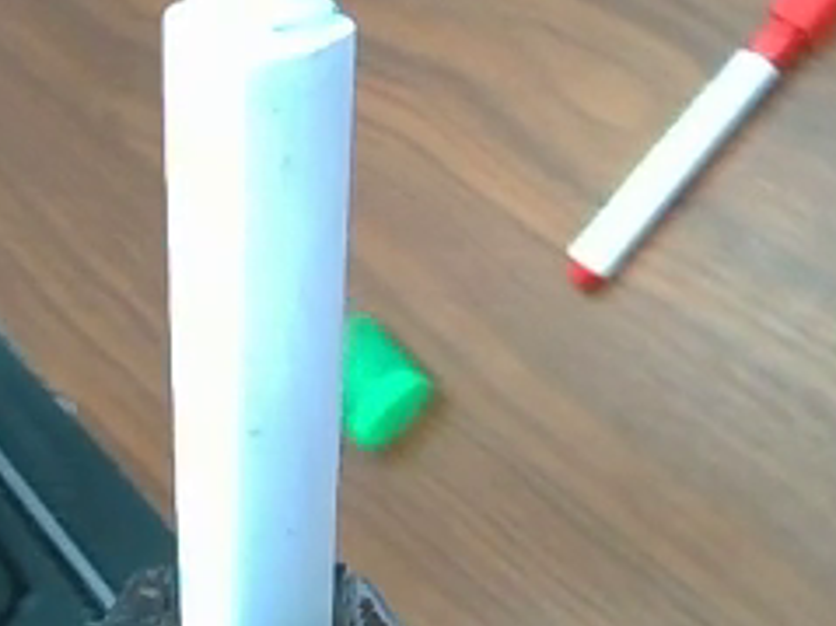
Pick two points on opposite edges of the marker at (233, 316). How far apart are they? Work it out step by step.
Actual size: about 1.2 cm
Edge pixels: (173, 316), (341, 316)
Size in the image = 341 - 173 = 168 px
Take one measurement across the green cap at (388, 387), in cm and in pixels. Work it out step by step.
Actual size: about 3.1 cm
Edge pixels: (388, 333), (388, 445)
Size in the image = 445 - 333 = 112 px
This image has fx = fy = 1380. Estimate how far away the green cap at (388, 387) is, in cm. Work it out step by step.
Depth = focal length * actual size / size in the image = 1380 * 3.1 / 112 = 38.2 cm
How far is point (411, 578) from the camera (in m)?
0.366
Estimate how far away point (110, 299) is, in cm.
45.9
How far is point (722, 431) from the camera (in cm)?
32.9
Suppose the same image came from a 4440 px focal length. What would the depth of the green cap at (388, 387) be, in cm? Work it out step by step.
Depth = focal length * actual size / size in the image = 4440 * 3.1 / 112 = 122.9 cm
